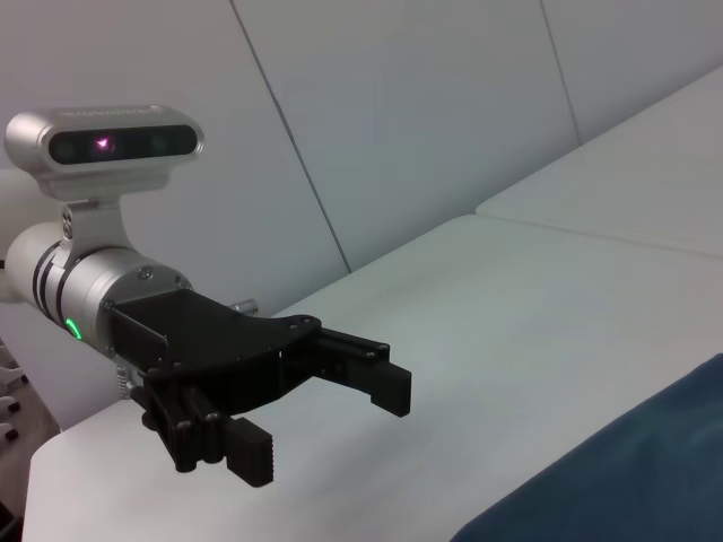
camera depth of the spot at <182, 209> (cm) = 82.2
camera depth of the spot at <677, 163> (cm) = 75.6
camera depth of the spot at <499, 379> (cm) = 51.4
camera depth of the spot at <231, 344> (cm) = 32.2
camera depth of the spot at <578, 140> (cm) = 99.7
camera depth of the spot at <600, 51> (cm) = 96.9
